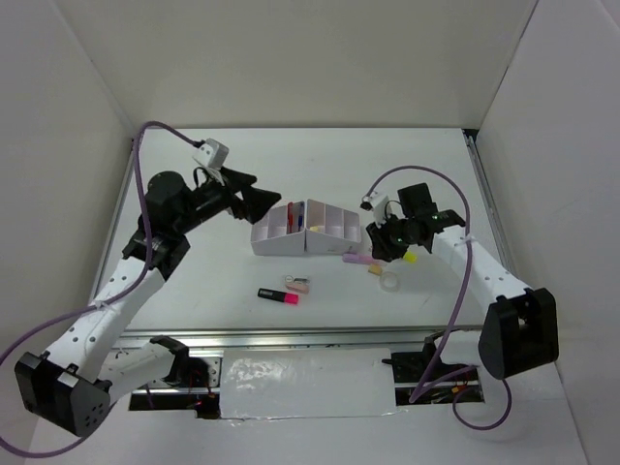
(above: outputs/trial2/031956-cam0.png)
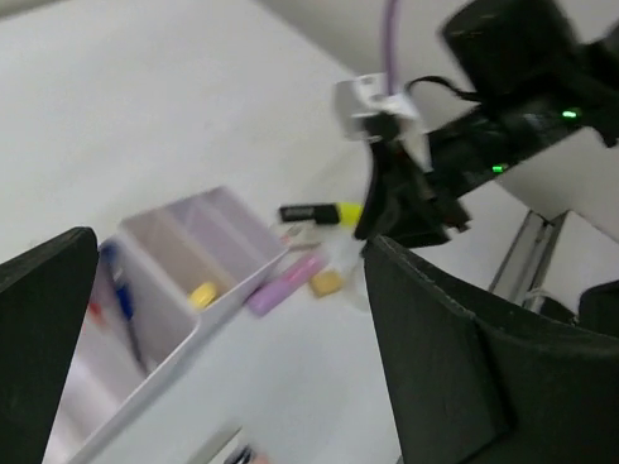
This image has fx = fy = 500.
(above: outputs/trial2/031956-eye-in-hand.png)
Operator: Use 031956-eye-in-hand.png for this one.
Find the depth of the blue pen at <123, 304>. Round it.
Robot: It's about 0.39 metres away.
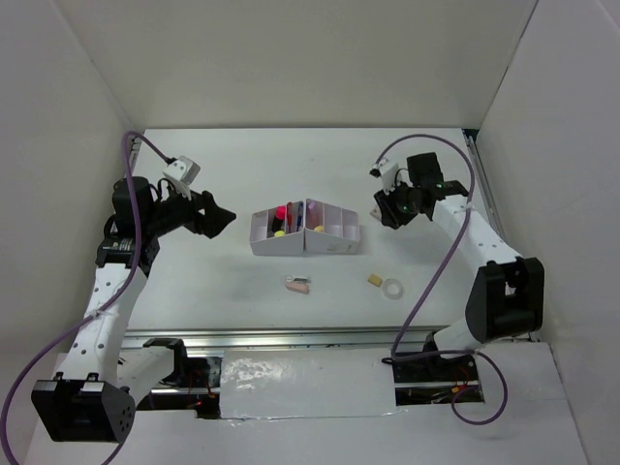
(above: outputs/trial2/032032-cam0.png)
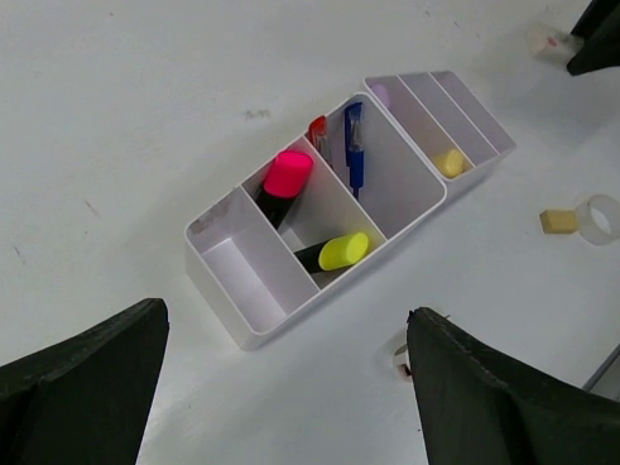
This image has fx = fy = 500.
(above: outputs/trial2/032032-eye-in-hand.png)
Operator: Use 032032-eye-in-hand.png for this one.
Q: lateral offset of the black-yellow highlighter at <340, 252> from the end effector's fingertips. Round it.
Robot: 0.03 metres right or so.
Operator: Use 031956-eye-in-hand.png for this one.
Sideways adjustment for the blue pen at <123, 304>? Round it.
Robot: Estimate: 0.09 metres left.
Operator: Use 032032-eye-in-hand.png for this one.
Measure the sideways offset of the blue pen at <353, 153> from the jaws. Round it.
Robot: Best guess: 0.04 metres right.
